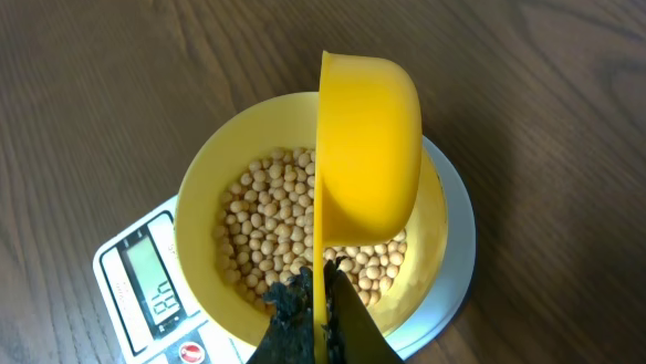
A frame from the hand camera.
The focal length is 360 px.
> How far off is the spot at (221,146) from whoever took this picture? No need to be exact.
About 177 mm from the camera.
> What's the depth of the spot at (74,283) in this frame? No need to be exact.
233 mm from the camera.
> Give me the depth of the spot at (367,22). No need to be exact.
The camera is 300 mm from the spot at (367,22).
